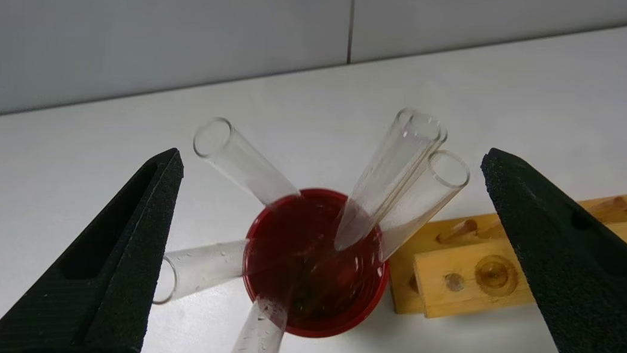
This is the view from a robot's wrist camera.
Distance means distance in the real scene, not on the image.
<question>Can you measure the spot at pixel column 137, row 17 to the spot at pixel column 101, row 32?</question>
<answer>3.4 centimeters.</answer>
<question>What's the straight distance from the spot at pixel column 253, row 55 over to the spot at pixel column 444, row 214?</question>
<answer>20.8 centimeters.</answer>
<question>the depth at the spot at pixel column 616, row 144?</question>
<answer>32.7 centimeters.</answer>
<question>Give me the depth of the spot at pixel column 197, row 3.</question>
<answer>27.3 centimeters.</answer>
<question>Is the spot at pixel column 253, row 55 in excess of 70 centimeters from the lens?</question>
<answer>Nope.</answer>
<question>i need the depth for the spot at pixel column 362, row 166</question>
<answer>33.0 centimeters.</answer>
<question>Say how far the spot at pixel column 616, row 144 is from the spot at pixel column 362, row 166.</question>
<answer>21.1 centimeters.</answer>
